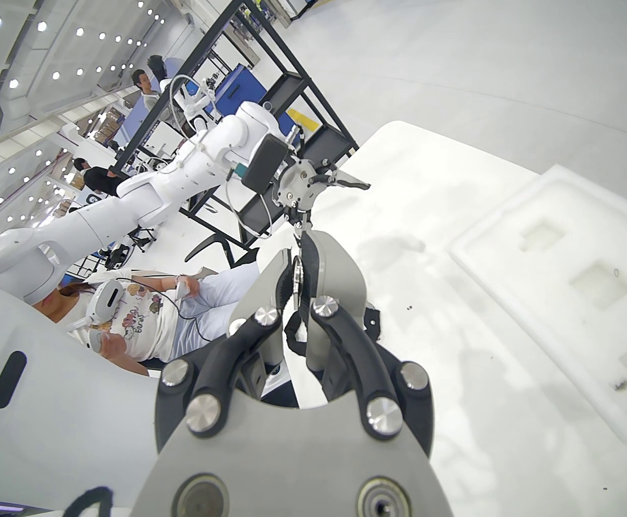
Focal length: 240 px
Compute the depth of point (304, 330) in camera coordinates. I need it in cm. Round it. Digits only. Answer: 56
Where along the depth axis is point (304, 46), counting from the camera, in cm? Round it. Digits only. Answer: 382
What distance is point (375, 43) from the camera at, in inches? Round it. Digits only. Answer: 92
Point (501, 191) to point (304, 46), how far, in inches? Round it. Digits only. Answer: 193
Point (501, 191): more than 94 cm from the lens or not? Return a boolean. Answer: false
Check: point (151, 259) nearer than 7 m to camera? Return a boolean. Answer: true
